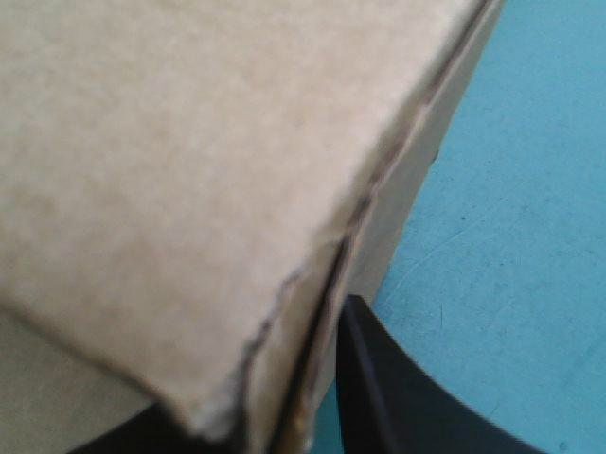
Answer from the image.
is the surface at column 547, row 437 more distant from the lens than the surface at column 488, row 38 no
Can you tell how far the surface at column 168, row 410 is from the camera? 7.0cm
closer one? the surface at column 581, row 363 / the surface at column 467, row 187 the surface at column 581, row 363
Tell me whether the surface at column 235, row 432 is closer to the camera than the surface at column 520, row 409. yes
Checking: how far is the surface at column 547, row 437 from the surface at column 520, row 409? 1.6cm
